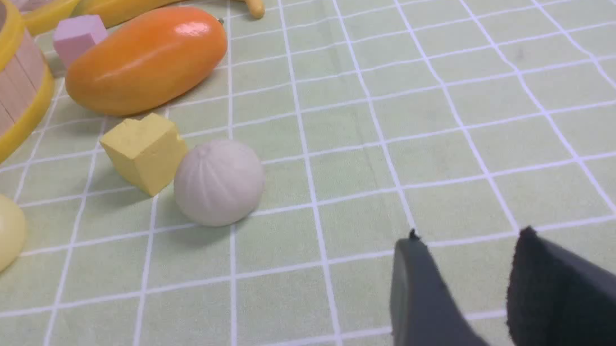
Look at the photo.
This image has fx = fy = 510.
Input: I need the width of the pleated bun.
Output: 5 cm
